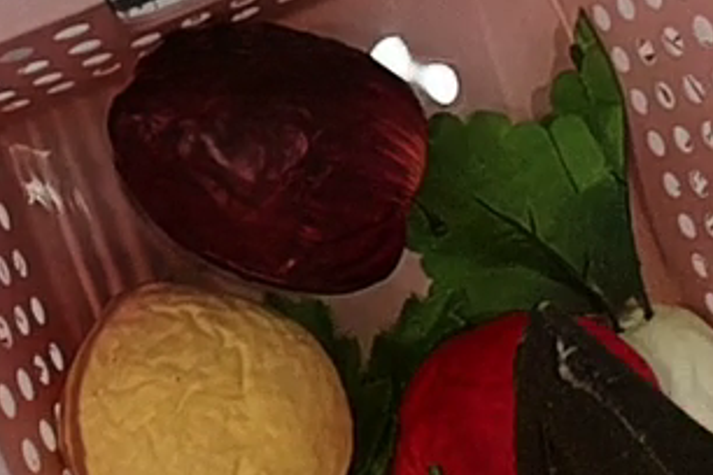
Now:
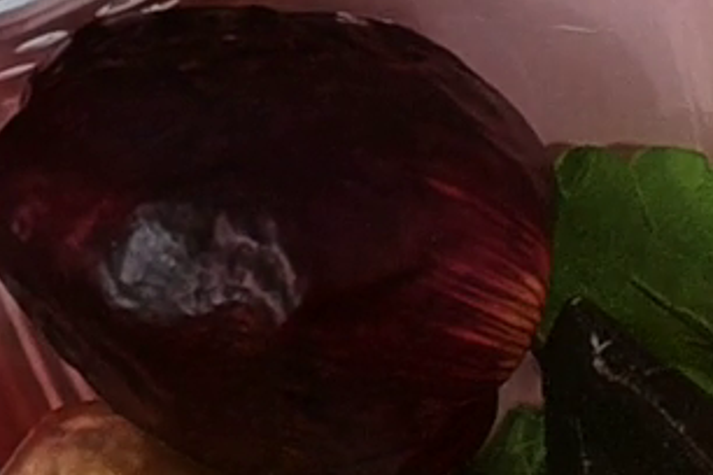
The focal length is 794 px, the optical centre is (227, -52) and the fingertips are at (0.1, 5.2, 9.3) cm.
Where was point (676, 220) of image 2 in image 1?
[495, 155]
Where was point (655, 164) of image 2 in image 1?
[480, 121]
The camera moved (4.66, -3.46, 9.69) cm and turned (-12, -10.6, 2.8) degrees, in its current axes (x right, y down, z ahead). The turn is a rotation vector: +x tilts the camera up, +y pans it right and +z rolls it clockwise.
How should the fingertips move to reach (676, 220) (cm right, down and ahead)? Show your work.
Same point in image 1: (495, 155)
Lens distortion: too large to triangulate
Depth ≈ 11.4 cm
Right of the camera ≈ 7.6 cm
Down from the camera ≈ 4.6 cm
Offset = (right, down, depth) − fingertips = (7.6, 4.6, 11.4) − (0.1, 5.2, 9.3) = (7.5, -0.6, 2.1) cm
Between the fingers? no
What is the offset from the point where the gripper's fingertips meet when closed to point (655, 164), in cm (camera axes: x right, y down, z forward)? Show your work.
Same point in image 1: (480, 121)
Lens distortion: large, but it has little effect on this depth
Without the rotation = (480, 121) rotated by (12, 10.6, -2.8) degrees = (651, -58)
Parallax in y = -58 − 164 = -222 px
Pixels from centre = -58 − (-52) = -6 px
Depth = (focal length × move down − pixels from centre × move ahead) ÷ parallax = (794 × (-3.46) − (-6) × 9.69) ÷ (-222) = (-2747.24 − (-58.14)) ÷ (-222) = -2689.1 ÷ (-222) = 12.1 cm
Right of the camera ≈ 7.5 cm
Down from the camera ≈ 3.8 cm
Offset = (right, down, depth) − fingertips = (7.5, 3.8, 12.1) − (0.1, 5.2, 9.3) = (7.4, -1.4, 2.8) cm
Between the fingers? no
